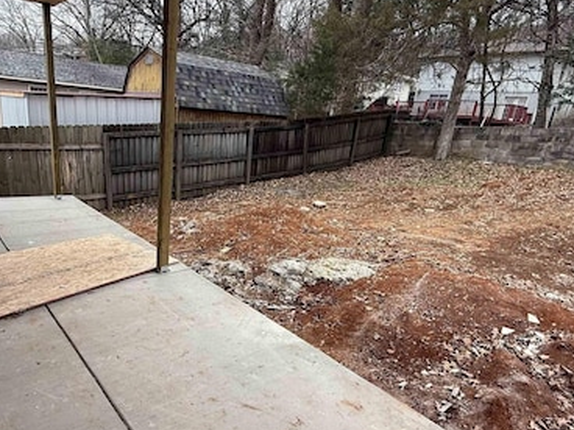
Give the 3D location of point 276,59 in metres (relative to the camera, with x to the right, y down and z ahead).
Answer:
(-0.53, -5.42, 15.21)

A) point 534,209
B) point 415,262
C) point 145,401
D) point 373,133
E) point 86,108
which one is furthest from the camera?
point 373,133

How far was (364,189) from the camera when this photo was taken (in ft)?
32.1

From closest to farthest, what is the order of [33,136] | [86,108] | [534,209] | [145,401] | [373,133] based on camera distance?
[145,401] → [33,136] → [534,209] → [86,108] → [373,133]

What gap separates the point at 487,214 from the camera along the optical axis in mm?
7807

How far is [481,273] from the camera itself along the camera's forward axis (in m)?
4.96

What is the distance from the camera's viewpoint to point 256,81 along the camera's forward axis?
1241cm

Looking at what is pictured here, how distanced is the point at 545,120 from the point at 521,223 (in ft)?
28.9

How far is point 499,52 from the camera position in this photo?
34.9ft

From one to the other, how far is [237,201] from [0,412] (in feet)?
23.4

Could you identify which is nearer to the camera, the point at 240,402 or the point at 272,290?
the point at 240,402

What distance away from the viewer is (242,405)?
168cm

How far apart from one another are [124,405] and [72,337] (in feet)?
2.12

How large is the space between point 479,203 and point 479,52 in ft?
13.6

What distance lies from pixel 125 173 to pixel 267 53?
10584mm

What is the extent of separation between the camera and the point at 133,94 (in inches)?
511

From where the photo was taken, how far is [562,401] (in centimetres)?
290

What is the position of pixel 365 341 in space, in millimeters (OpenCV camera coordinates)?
(611, 1055, 3400)

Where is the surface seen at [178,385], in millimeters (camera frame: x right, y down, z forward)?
(-500, 782, 1747)

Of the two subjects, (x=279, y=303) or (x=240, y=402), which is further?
(x=279, y=303)

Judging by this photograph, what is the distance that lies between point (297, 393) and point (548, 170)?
10407mm

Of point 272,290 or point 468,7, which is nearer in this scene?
point 272,290

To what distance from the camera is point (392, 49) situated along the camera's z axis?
10.2 meters
